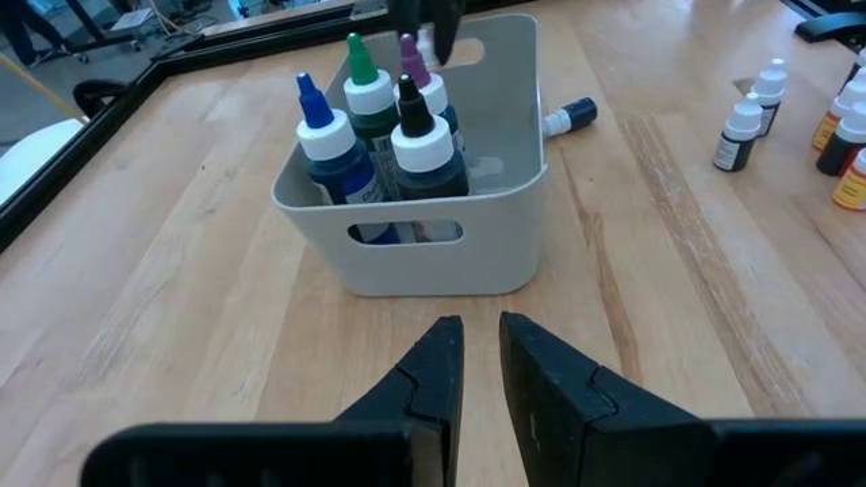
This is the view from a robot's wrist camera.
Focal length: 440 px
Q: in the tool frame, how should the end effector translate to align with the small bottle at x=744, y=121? 0.170m to the right and 0.039m up to line up with the small bottle at x=744, y=121.
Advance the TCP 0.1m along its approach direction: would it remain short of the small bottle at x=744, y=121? Yes
